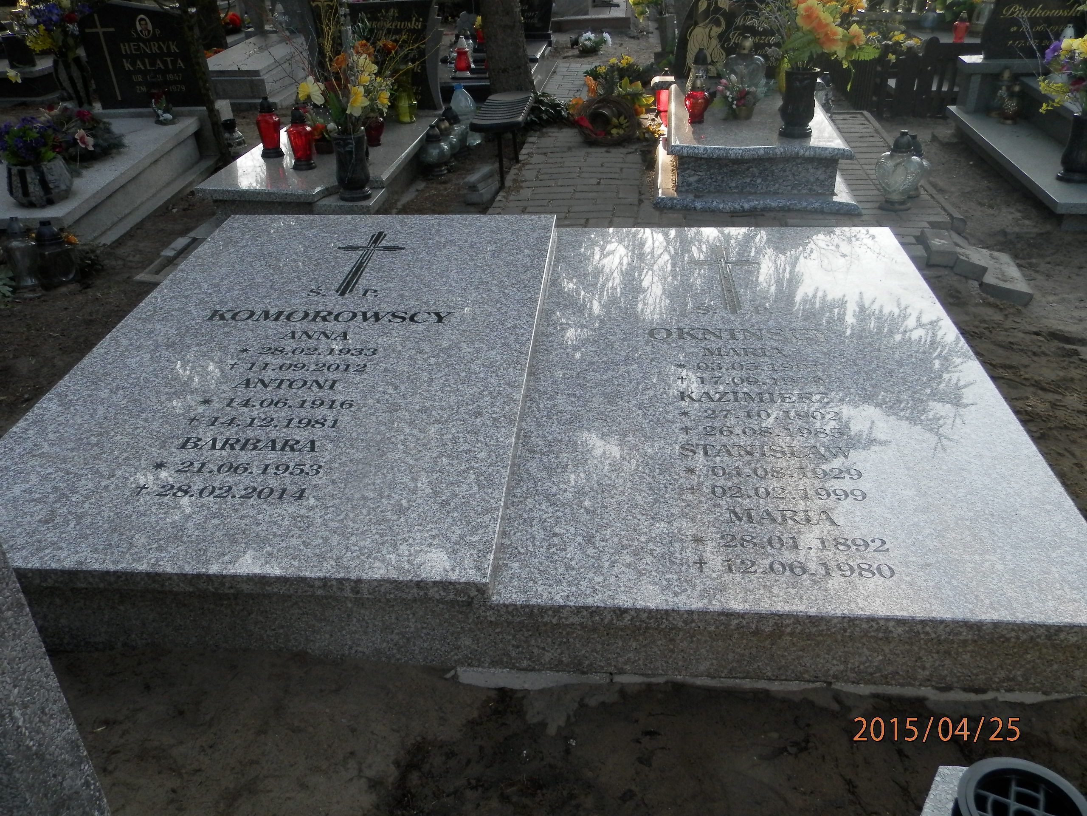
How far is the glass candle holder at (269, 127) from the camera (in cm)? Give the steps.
Opposite edges: (263, 96), (274, 158)
Physical size ≈ 29.5 cm
Apparent size = √((274 - 263)² + (158 - 96)²) = 63 px
Focal length ≈ 880 px
Distance from the camera = focal length · physical size / apparent size = 880 · 29.5 / 63 = 412.1 cm
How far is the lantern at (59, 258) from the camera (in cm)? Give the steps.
Opposite edges: (47, 219), (60, 285)
Physical size ≈ 25.3 cm
Apparent size = √((60 - 47)² + (285 - 219)²) = 67 px
Distance from the camera = focal length · physical size / apparent size = 880 · 25.3 / 67 = 332.3 cm
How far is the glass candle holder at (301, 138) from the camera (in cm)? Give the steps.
Opposite edges: (295, 107), (305, 170)
Physical size ≈ 28.9 cm
Apparent size = √((305 - 295)² + (170 - 107)²) = 64 px
Distance from the camera = focal length · physical size / apparent size = 880 · 28.9 / 64 = 397.4 cm
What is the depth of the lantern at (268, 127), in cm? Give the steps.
Opposite edges: (263, 96), (274, 158)
Physical size ≈ 29.6 cm
Apparent size = √((274 - 263)² + (158 - 96)²) = 63 px
Distance from the camera = focal length · physical size / apparent size = 880 · 29.6 / 63 = 413.5 cm
